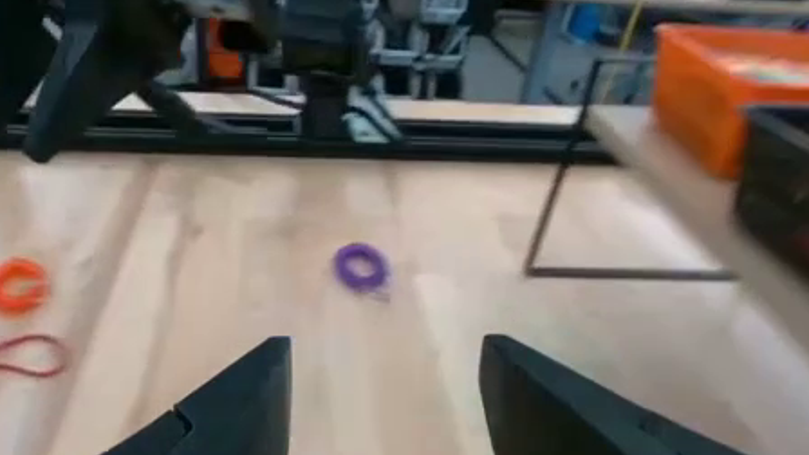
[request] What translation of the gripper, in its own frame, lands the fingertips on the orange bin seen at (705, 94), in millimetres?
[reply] right by 196mm, up by 29mm and forward by 236mm
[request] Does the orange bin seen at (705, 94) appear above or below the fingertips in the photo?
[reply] above
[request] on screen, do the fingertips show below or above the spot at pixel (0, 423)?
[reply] above
